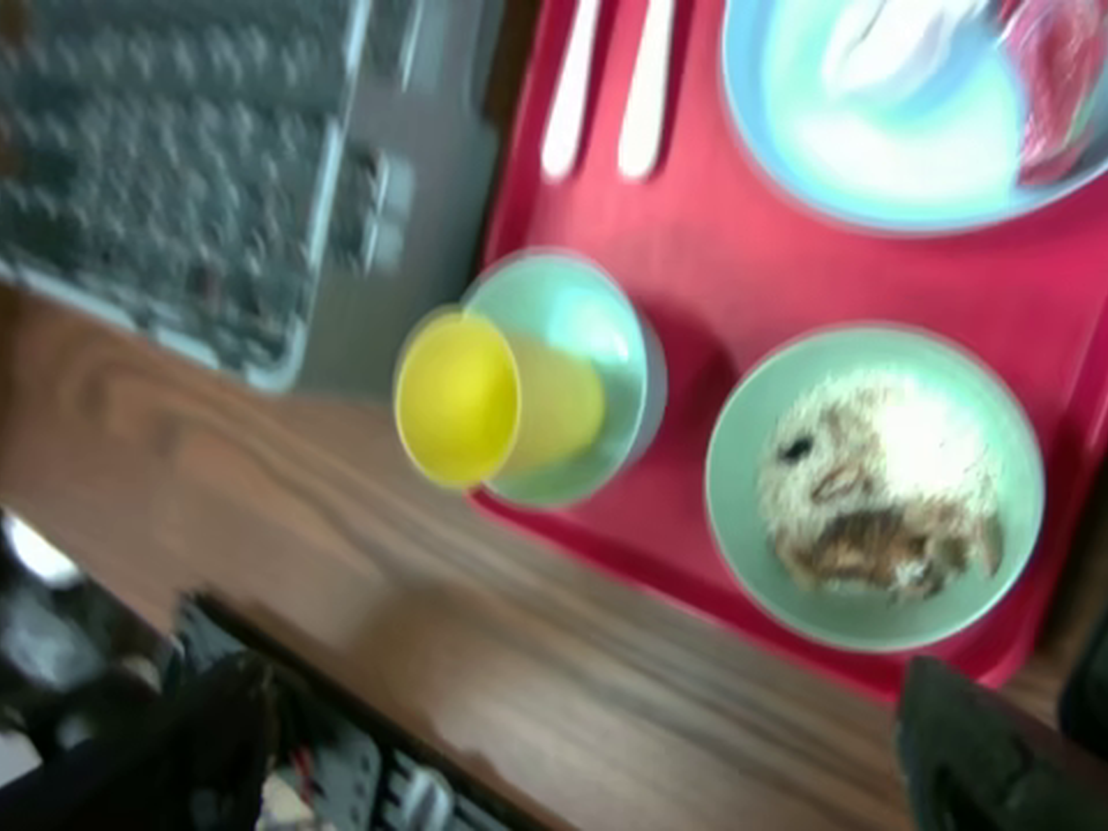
In the image, is the white utensil at column 569, row 111 down or up with respect to the bowl at column 850, row 619? up
The bowl at column 850, row 619 is the destination. Which way should the white utensil at column 569, row 111 be pushed: left or right? right
Would you say the bowl at column 850, row 619 is narrower than 0.072m? Yes or no? no
